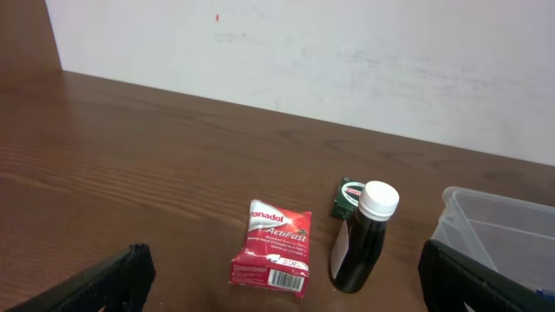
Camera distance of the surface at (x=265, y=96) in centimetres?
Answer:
approximately 61.0 cm
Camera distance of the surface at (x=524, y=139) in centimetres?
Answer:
approximately 58.4 cm
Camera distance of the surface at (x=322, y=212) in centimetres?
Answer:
approximately 36.9 cm
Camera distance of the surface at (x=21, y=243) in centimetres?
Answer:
approximately 26.7 cm
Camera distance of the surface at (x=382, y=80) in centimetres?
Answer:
approximately 55.9 cm
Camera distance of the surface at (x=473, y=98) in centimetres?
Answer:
approximately 55.4 cm
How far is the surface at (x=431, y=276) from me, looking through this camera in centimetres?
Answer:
approximately 8.8 cm
